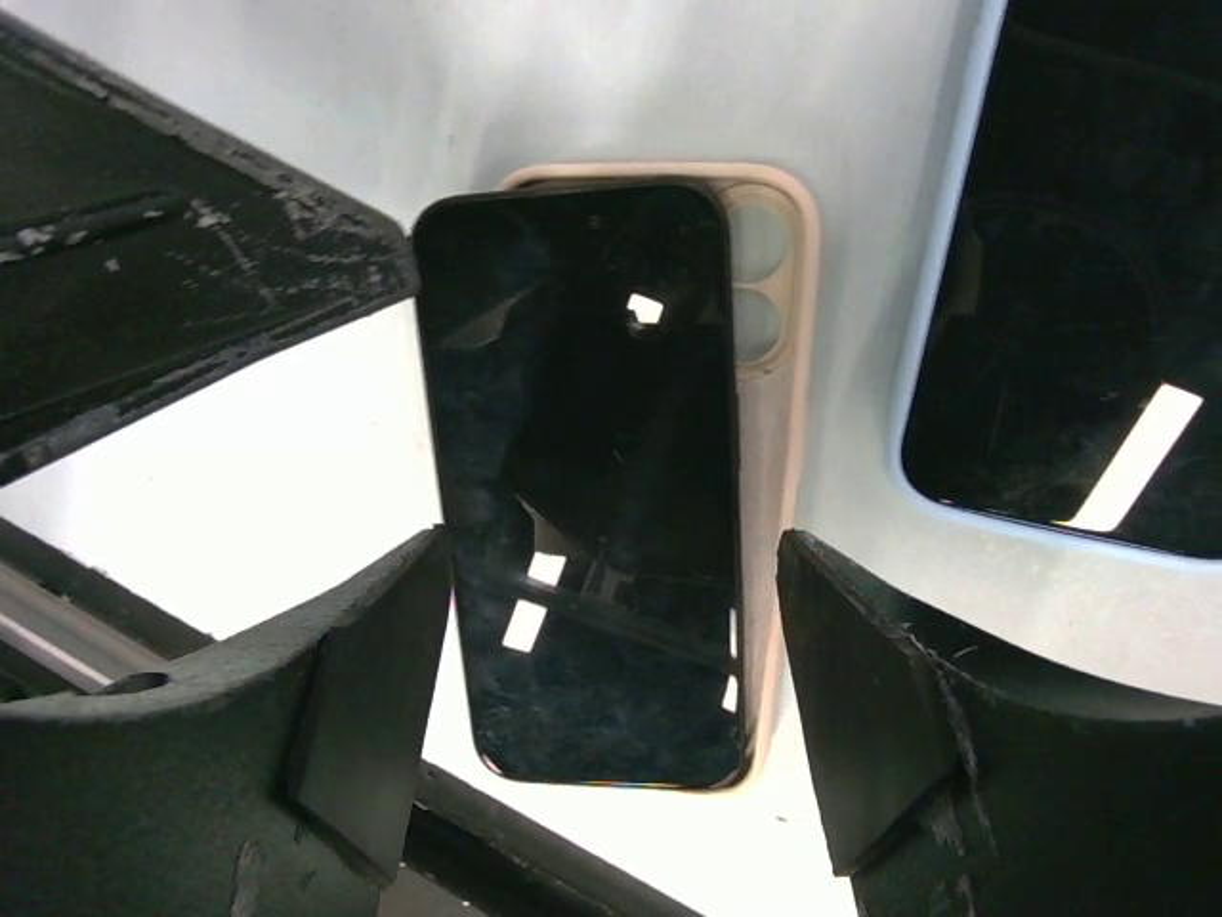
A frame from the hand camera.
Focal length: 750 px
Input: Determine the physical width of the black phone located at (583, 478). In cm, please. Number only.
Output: 7.1
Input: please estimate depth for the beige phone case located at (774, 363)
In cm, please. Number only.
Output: 16.9
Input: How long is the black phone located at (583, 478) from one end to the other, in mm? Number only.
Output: 146
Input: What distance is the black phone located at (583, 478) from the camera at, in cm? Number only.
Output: 17.5
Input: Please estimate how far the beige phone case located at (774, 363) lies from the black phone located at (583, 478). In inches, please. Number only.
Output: 2.0
